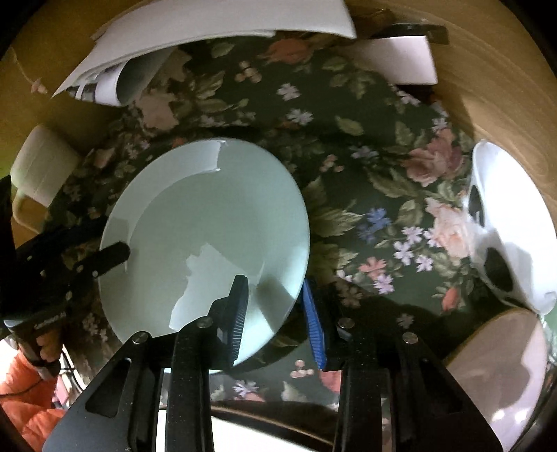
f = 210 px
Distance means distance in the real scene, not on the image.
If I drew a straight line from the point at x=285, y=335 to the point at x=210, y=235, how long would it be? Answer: 83 mm.
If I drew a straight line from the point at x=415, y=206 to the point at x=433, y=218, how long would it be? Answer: 17 mm.
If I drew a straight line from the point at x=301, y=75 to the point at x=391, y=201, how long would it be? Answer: 107 mm.
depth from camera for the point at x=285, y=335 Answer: 124 mm.
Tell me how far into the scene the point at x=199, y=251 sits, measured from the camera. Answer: 142 mm.
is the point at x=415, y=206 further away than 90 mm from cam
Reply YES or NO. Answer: YES.
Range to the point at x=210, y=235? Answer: 143 mm.
